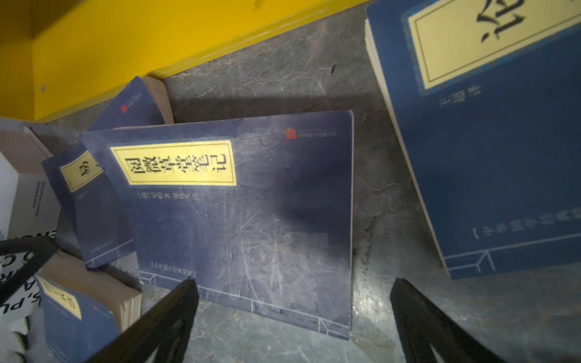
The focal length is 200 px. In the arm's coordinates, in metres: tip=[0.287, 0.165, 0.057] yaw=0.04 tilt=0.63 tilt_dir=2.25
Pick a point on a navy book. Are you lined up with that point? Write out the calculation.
Navy book: pixel (85, 193)
Going straight down, the gripper lands at: (316, 260)
Gap right in the picture ≈ -0.272 m
Gap up in the picture ≈ 0.035 m
Picture right, in the arm's axes = (cos(yaw), sin(yaw)) = (cos(0.04), sin(0.04)) = (0.999, 0.040)
Picture up, in the arm's axes = (-sin(yaw), cos(yaw)) = (-0.040, 0.999)
Move = gap right × picture right + gap up × picture up = -0.272 × (0.999, 0.040) + 0.035 × (-0.040, 0.999) = (-0.273, 0.024) m
New position = tip + move = (0.287, 0.165) + (-0.273, 0.024) = (0.014, 0.189) m
Distance to move = √((-0.273)² + 0.024²) = 0.274 m
Lined up (within 0.02 m)? 0.274 ≥ 0.02, so no
